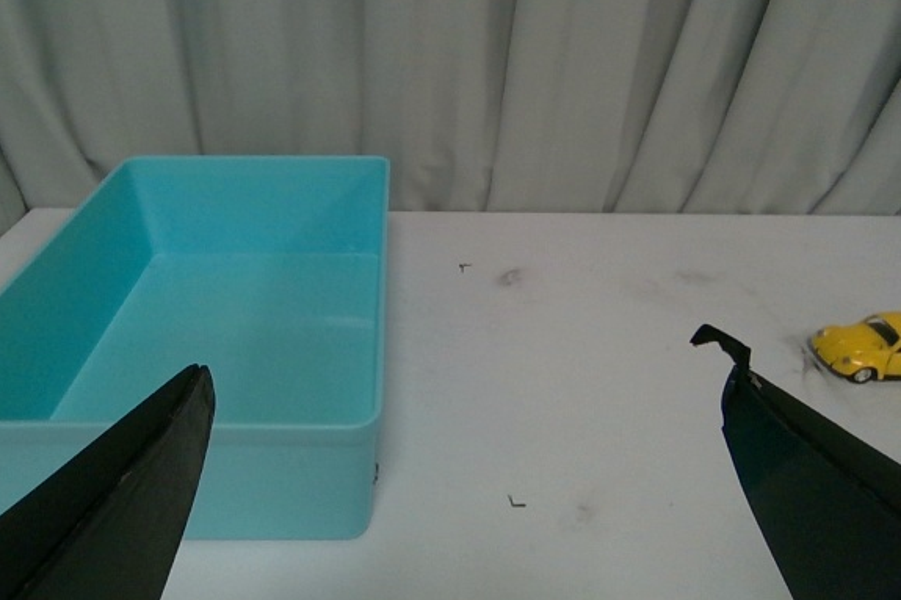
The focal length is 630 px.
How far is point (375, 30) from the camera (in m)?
0.555
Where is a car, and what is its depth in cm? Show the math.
Location: (862, 348)
Opposite edges: (854, 323), (854, 383)
Size in pixels = 383 − 323 = 60 px
Real size ≈ 4.5 cm
Distance from the camera = focal length × real size ÷ size in pixels = 630 × 4.5 ÷ 60 = 47.2 cm
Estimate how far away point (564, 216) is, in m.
0.701
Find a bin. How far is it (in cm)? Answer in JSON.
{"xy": [290, 480], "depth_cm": 32.0}
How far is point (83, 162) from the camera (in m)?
0.625
